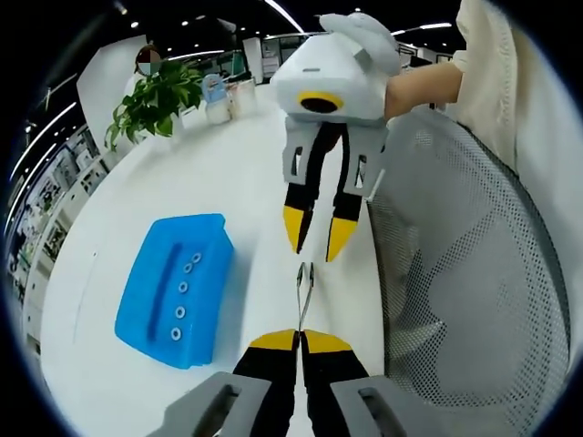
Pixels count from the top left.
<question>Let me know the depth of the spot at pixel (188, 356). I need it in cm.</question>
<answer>11.1</answer>
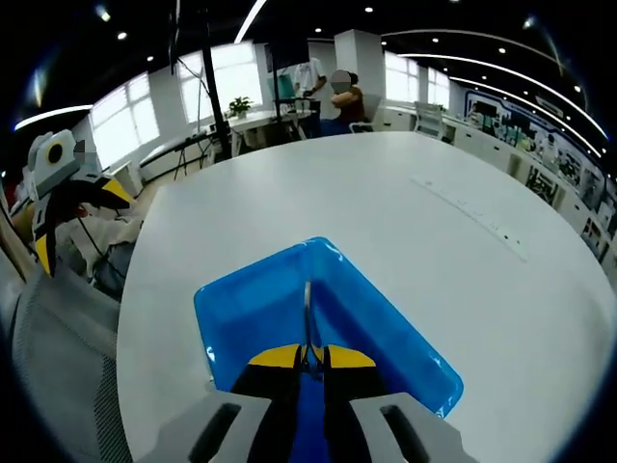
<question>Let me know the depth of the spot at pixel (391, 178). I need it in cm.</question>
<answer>38.2</answer>
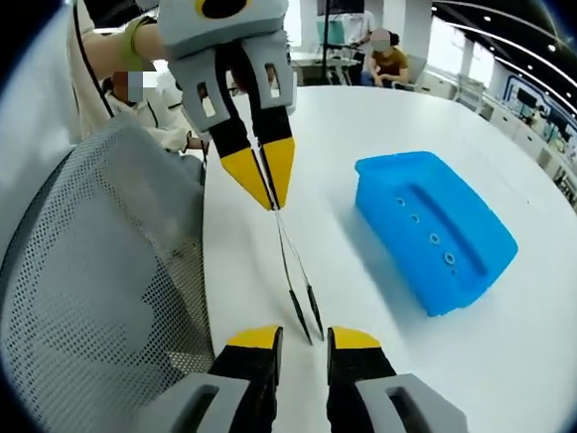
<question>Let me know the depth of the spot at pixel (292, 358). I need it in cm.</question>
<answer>12.9</answer>
